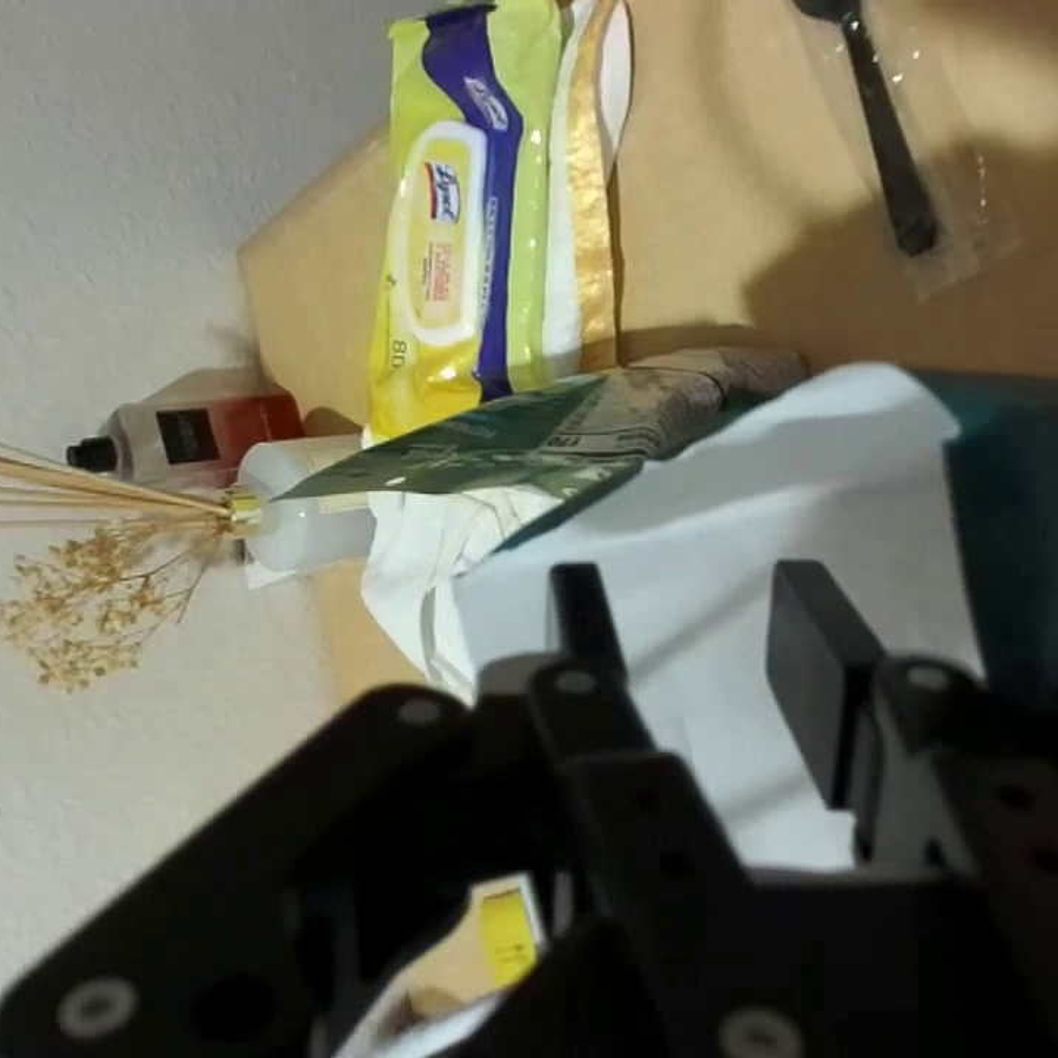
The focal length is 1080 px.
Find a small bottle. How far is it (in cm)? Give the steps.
Pixel: (301, 534)
Edges: (296, 441), (311, 569)
Apparent size = √((311 - 296)² + (569 - 441)²) = 129 px
True size ≈ 7.7 cm
Depth = focal length × true size / apparent size = 1080 × 7.7 / 129 = 64.5 cm
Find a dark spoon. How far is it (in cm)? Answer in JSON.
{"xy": [910, 207], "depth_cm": 39.9}
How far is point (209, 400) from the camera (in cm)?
70.7
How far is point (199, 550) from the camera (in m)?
0.620
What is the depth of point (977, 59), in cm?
37.4
